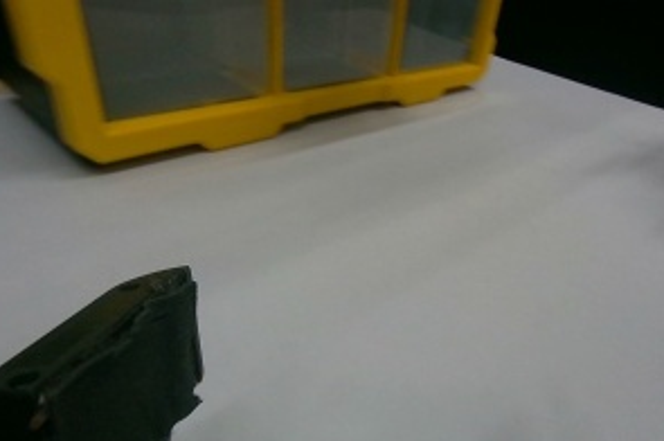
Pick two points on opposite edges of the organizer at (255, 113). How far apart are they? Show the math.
Real size ≈ 38.2 cm
Opposite edges: (7, 82), (476, 82)
Size in the image = 476 − 7 = 469 px
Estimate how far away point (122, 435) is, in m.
0.068
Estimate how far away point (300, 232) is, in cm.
25.4
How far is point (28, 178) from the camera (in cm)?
25.6
